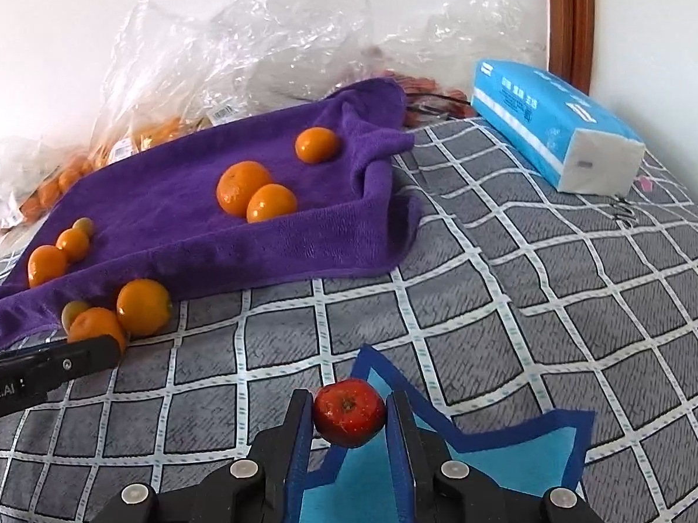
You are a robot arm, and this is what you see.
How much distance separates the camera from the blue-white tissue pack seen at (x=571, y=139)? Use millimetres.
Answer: The camera is 183 millimetres from the blue-white tissue pack seen at (x=571, y=139).
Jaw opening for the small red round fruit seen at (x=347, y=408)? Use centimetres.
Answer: Probably around 2.3 centimetres.
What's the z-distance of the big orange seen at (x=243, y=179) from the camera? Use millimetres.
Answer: The camera is 229 millimetres from the big orange seen at (x=243, y=179).
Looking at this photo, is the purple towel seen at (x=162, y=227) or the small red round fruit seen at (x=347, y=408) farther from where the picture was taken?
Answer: The purple towel is the farther one.
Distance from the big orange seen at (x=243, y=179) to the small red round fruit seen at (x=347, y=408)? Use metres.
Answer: Straight line: 0.184 metres.
